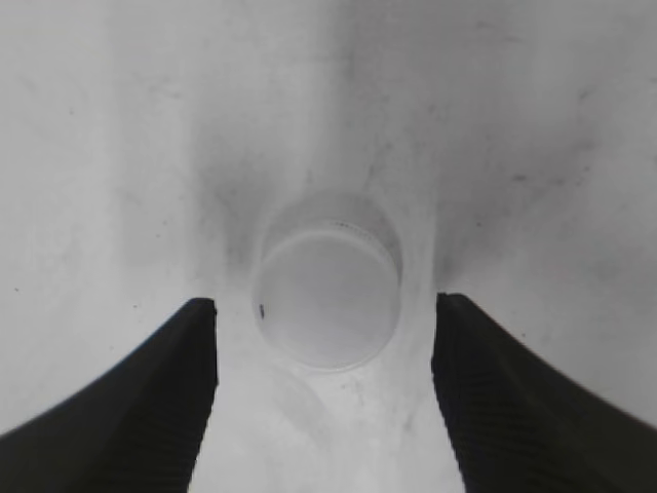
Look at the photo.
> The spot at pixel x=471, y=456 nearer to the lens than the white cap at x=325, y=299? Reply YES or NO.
YES
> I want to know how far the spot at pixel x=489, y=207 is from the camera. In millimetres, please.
Somewhere near 129 mm.
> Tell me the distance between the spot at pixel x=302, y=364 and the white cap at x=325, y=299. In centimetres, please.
I get 2.1 cm.
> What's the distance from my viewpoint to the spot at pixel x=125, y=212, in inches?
The camera is 5.5 in from the spot at pixel x=125, y=212.
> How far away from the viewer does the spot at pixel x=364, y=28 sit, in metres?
About 0.122 m.
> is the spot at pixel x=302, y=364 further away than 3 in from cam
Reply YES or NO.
YES
